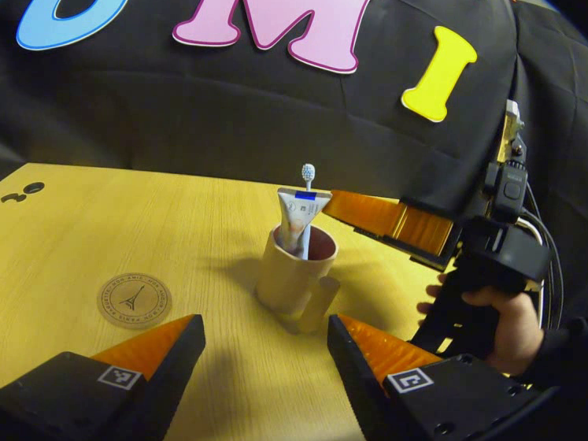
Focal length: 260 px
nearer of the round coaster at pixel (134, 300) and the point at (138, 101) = the round coaster at pixel (134, 300)
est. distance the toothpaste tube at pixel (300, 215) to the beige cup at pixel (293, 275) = 0.08 m
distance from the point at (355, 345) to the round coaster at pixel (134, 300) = 0.24 m
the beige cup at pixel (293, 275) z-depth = 0.24 m
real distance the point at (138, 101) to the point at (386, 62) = 0.51 m
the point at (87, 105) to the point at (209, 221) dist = 0.38 m
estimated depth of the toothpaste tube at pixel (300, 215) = 0.21 m
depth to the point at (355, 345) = 0.11 m
